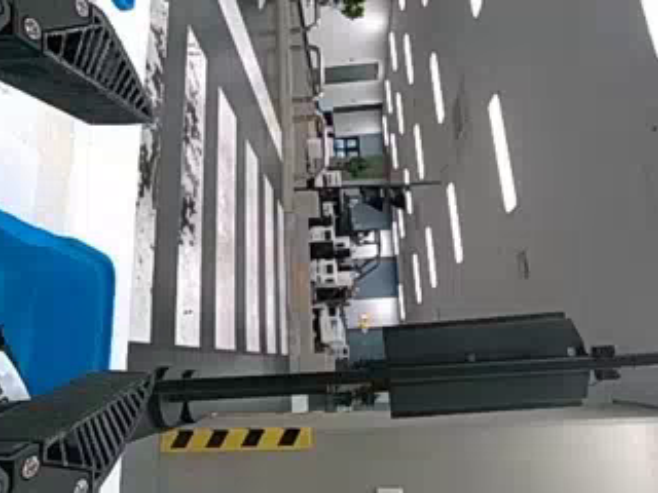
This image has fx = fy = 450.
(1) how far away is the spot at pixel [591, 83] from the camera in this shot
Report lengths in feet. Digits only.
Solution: 9.9
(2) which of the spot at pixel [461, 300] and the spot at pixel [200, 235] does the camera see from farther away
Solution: spot at pixel [461, 300]
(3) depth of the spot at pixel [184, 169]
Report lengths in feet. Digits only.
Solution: 9.6
